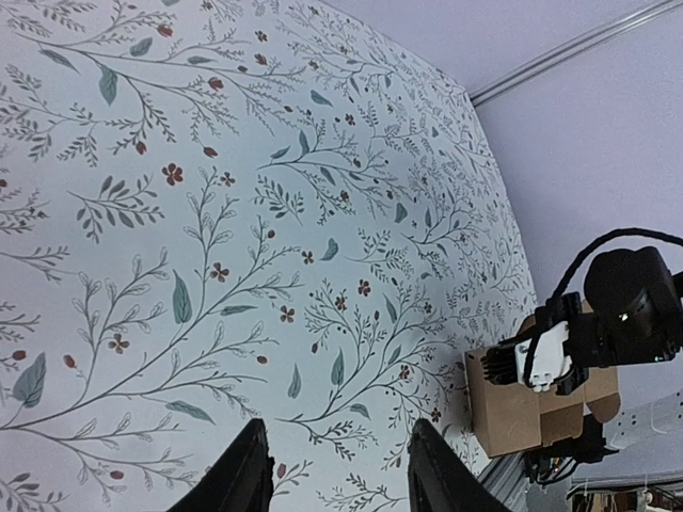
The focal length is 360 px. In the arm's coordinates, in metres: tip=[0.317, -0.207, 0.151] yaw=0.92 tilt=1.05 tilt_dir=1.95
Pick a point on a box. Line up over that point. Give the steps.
Box: pixel (515, 418)
Spot straight below the gripper: (174, 406)
Error right in the image ≈ 0.307 m
Error up in the image ≈ -0.022 m
Image right, in the arm's axes = (cos(yaw), sin(yaw)) = (cos(0.92), sin(0.92)) = (0.606, 0.796)
Image up, in the arm's axes = (-sin(yaw), cos(yaw)) = (-0.796, 0.606)
Move = error right · image right + error up · image up = 0.307 · (0.606, 0.796) + (-0.022) · (-0.796, 0.606) = (0.204, 0.231) m
Target = tip + move = (0.317, -0.207) + (0.204, 0.231) = (0.521, 0.024) m
Distance to move = √(0.204² + 0.231²) = 0.308 m
Lined up before moving (within 0.02 m)? 0.308 ≥ 0.02, so no
